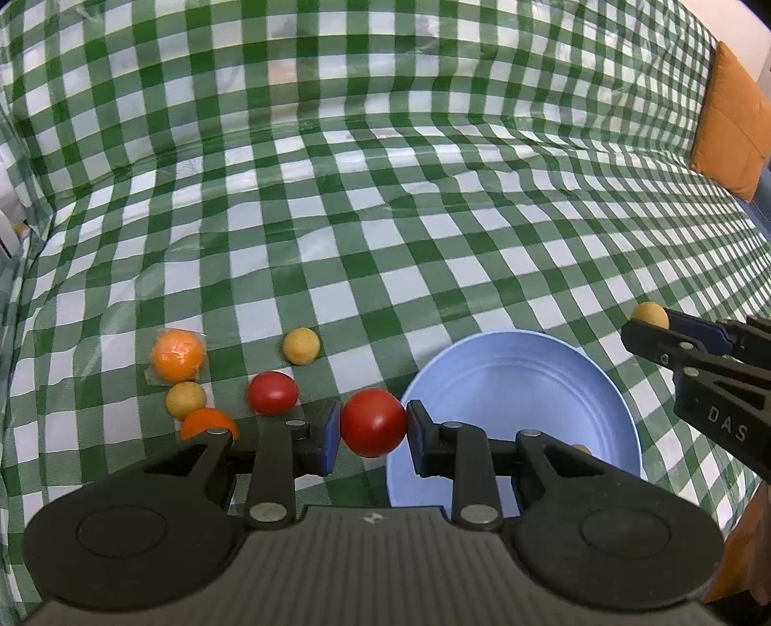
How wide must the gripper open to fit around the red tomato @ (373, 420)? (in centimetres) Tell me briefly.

About 3 centimeters, judging by the image.

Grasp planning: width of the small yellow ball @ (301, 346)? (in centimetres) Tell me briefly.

3 centimeters wide.

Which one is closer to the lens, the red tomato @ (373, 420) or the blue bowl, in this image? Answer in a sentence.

It looks like the red tomato is nearer.

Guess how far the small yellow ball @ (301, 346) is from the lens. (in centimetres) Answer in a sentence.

The depth is 25 centimeters.

